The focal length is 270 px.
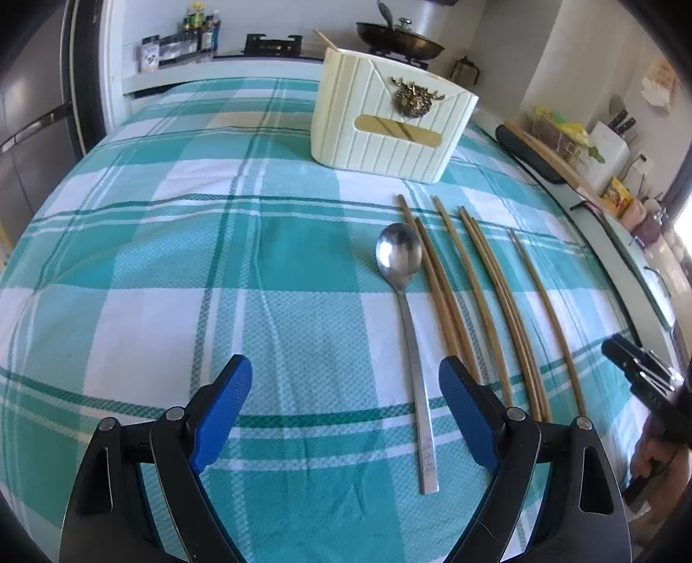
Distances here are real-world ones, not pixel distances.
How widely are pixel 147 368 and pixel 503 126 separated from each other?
2.672 feet

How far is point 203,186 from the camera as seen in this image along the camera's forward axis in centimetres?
20.7

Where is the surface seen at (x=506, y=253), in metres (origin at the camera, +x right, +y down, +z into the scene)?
(0.175, -0.035, 0.248)

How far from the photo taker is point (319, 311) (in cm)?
16.1

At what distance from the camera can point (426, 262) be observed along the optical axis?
20.3 centimetres

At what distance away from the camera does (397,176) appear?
280 millimetres

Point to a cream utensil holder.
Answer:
(388, 125)

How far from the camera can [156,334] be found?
4.92 inches

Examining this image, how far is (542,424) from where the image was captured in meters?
0.061

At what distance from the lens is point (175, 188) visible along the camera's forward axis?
19.9 centimetres

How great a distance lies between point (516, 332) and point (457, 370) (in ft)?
0.403

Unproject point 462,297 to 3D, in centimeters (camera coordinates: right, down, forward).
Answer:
(9.2, 0.8, 19.1)

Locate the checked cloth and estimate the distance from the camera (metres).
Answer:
(173, 277), 0.149 metres

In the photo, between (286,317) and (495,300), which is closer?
(286,317)

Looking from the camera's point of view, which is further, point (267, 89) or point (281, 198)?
point (267, 89)

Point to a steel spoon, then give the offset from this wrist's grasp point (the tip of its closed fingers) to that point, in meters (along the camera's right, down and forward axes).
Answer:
(405, 303), offset (0.042, -0.023, 0.046)

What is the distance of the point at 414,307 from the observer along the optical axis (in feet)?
0.583

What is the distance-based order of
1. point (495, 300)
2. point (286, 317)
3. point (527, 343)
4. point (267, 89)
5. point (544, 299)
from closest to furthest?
point (286, 317), point (527, 343), point (495, 300), point (544, 299), point (267, 89)

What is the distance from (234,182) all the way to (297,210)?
0.070 metres

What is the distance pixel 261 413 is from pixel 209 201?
17.3cm
